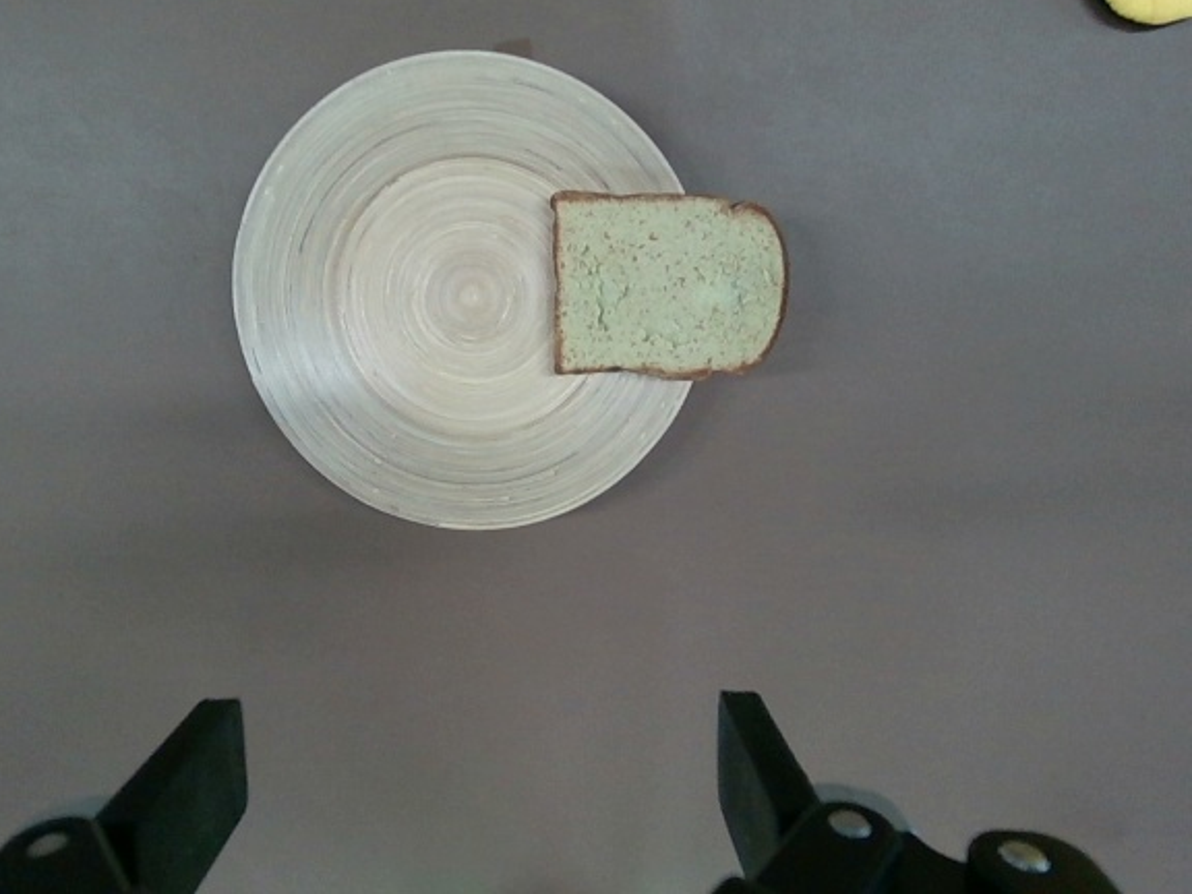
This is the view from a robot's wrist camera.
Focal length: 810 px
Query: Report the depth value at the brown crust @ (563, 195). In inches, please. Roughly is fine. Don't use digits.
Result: twenty inches
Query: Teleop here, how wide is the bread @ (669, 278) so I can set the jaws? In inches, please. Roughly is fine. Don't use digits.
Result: five inches
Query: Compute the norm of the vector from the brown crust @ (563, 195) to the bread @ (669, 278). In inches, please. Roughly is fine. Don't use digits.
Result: three inches
